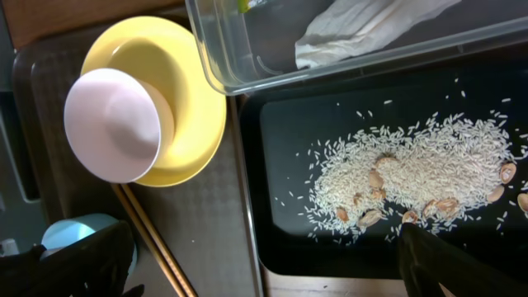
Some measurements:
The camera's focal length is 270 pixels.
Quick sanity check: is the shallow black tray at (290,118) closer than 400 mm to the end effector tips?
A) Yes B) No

A)

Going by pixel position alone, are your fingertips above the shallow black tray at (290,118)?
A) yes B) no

B)

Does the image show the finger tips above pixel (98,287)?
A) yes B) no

A)

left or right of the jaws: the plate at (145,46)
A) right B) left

B)

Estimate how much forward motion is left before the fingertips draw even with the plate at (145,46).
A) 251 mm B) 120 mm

A)

